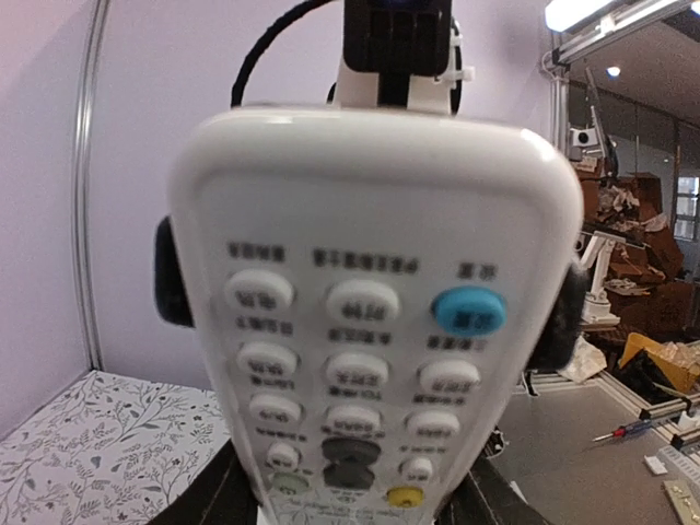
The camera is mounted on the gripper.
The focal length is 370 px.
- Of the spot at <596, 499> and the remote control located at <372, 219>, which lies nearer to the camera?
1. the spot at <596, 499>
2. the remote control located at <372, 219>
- 2
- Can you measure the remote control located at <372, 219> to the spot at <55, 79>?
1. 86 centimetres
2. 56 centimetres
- 1
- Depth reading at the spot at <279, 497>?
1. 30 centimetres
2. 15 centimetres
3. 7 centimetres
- 3
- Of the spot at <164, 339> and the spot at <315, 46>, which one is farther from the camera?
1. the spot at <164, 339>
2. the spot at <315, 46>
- 1
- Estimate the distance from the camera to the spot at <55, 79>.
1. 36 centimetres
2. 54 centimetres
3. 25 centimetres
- 2
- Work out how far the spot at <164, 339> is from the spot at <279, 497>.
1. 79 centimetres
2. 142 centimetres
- 1
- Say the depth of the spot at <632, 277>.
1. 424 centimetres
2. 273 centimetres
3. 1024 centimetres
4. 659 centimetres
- 2
